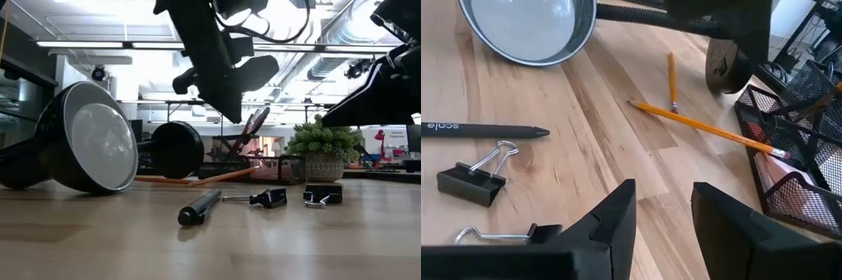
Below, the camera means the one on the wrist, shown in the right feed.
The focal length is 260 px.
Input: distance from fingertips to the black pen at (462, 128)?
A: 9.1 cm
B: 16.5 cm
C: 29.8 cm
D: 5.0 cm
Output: B
